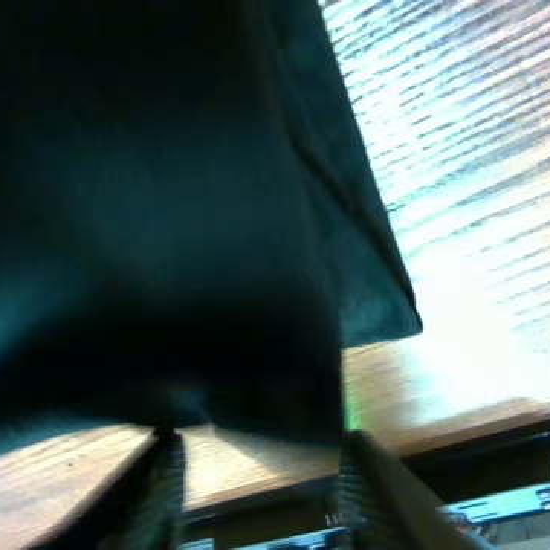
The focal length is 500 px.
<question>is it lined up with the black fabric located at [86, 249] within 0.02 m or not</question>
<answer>nope</answer>
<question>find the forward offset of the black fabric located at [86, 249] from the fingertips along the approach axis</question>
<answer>Along the gripper's pointing direction, the black fabric located at [86, 249] lies ahead of the fingertips by 24 mm.</answer>
